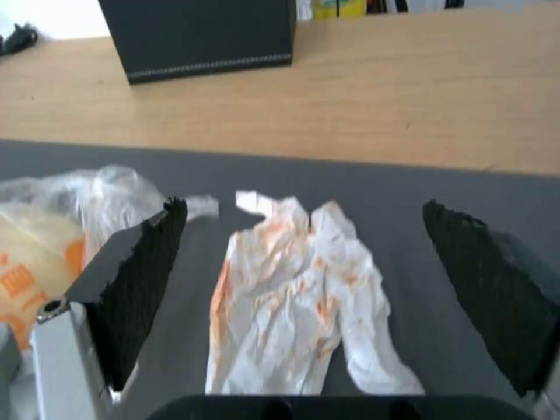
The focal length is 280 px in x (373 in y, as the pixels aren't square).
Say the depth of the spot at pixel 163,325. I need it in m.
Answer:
0.158 meters
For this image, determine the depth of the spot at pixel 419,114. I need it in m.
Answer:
0.251 meters
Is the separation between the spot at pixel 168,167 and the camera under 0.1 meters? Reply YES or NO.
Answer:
NO
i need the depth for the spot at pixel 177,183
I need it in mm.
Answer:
222 millimeters
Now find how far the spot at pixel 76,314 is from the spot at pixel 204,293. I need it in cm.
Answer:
10.3 centimeters
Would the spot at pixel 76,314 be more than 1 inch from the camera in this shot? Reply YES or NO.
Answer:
YES
